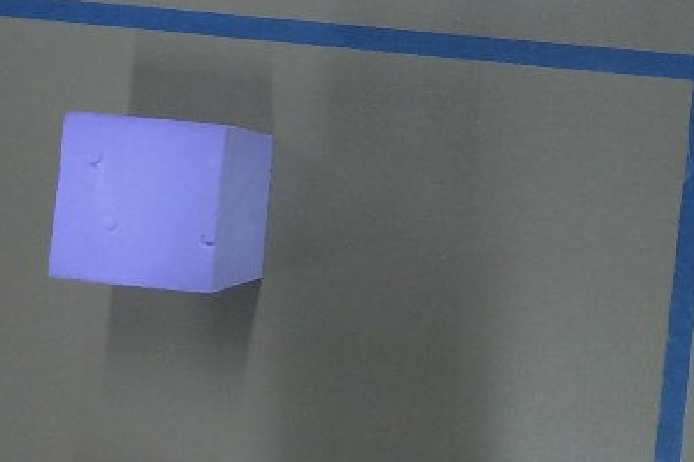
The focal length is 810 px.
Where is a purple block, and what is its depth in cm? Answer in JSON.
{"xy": [162, 199], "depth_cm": 28.8}
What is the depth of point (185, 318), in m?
0.35
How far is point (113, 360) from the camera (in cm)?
35.1
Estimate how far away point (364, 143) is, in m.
0.34
